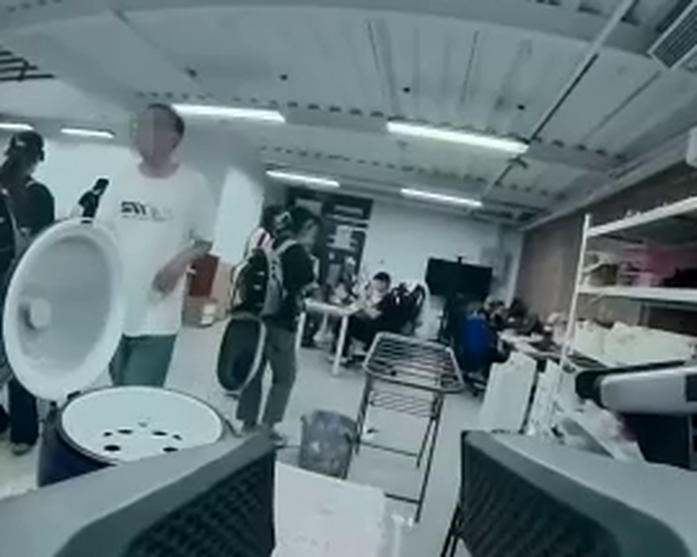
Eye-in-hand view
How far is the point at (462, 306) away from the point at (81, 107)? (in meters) About 4.952 meters
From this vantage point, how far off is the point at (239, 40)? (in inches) About 111.3 inches
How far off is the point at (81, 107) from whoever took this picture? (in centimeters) About 367.4 centimeters
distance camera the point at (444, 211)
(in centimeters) About 458.9 centimeters
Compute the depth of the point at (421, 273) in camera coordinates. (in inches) About 183.6 inches
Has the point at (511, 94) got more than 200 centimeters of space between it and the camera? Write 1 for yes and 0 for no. 1
